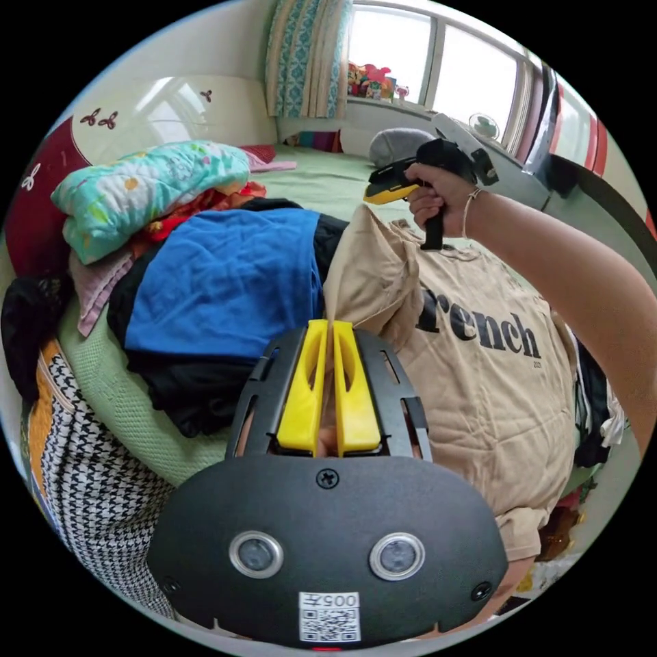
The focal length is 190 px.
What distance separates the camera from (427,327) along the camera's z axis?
0.23 m

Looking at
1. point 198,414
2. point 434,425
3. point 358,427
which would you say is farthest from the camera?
point 434,425

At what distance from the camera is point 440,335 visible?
22.8 centimetres

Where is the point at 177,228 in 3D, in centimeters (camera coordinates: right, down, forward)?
(-25.3, -17.1, 22.6)

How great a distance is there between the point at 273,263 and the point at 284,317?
0.196 feet

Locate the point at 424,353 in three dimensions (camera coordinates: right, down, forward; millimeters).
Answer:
(113, 25, 217)

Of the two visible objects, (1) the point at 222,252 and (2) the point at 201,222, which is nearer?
(1) the point at 222,252

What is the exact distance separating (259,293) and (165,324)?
4.59 inches

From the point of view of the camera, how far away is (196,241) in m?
0.21

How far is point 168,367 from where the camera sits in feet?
0.49

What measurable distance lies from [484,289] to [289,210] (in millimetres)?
398

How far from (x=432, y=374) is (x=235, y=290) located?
0.789ft

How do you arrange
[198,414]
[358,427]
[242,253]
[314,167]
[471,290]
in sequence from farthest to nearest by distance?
[314,167] → [471,290] → [242,253] → [198,414] → [358,427]

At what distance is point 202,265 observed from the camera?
0.643ft

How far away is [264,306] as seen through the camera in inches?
7.14

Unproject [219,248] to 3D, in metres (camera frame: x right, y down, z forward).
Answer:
(-0.148, -0.110, 0.214)

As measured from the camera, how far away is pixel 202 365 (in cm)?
15.0

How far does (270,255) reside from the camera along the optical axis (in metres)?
0.20

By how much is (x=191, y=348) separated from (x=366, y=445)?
0.575 ft

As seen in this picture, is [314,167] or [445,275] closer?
[445,275]

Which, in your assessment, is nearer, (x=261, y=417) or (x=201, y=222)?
(x=261, y=417)

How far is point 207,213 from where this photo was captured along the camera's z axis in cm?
26.1

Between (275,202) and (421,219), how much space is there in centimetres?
30.0
